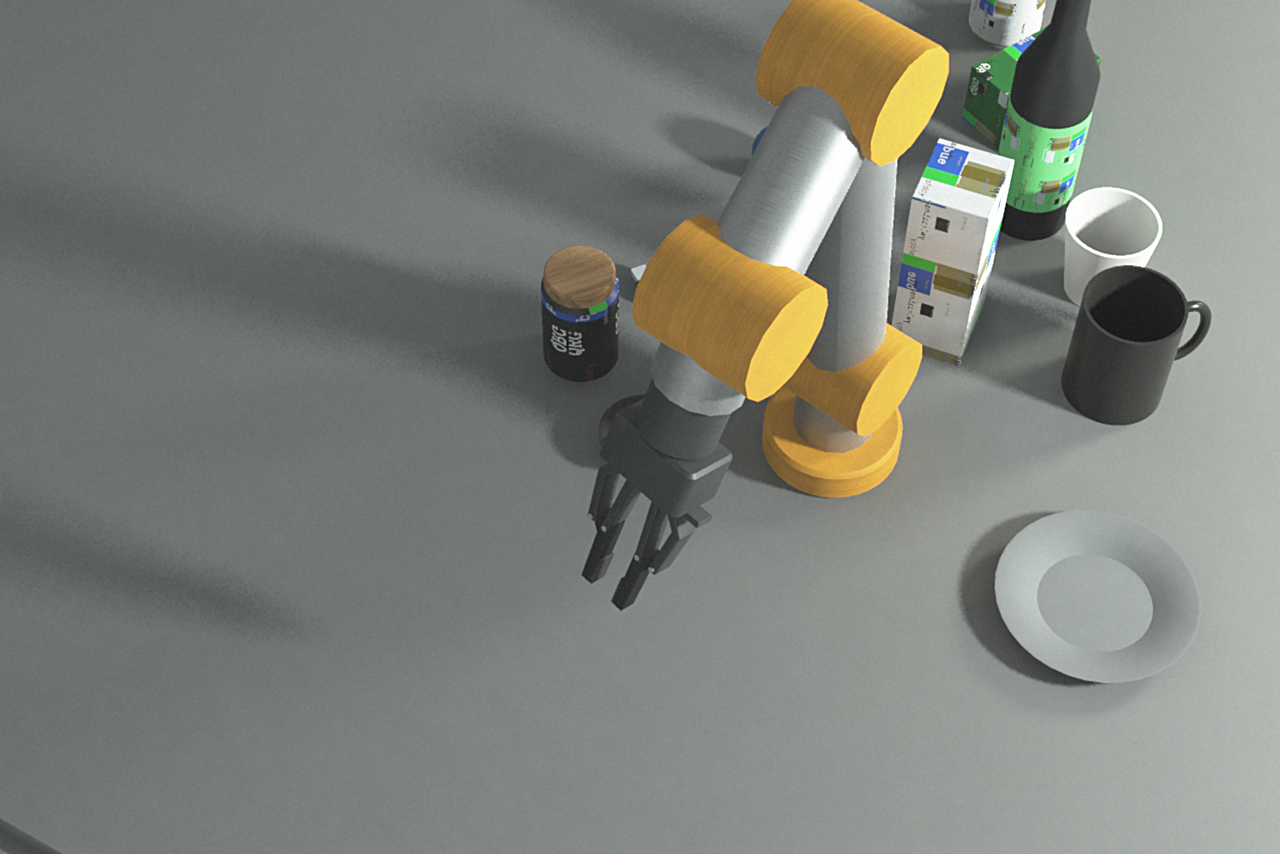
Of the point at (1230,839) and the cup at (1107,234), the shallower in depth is the point at (1230,839).
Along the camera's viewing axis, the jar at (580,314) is 1.87 m out.
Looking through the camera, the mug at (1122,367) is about 1.87 m away.
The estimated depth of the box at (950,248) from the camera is 1.86 m.
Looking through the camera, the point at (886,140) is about 1.50 m away.
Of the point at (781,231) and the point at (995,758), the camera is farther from the point at (995,758).
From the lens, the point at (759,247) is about 1.47 m away.
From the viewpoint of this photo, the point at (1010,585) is 1.81 m away.
